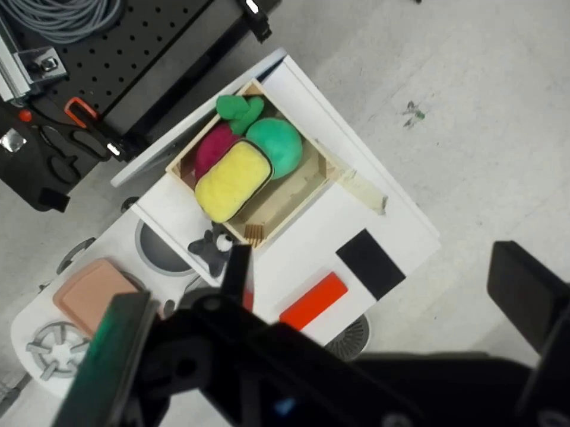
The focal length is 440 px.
distance from camera to the point at (54, 218)? roughly 1.30 metres
Check whether the distance from the camera to the point at (504, 373) exceeds 0.038 metres. Yes or no? yes
Next, the distance between the point at (456, 308) and the point at (269, 98). roughly 1.19 metres
The point at (456, 308) and the point at (269, 98): which one is nearer to the camera? the point at (269, 98)
Does the point at (416, 190) or the point at (339, 203) sit farther from the camera? the point at (416, 190)
What's the depth of the point at (401, 85) in this frame? roughly 1.27 metres
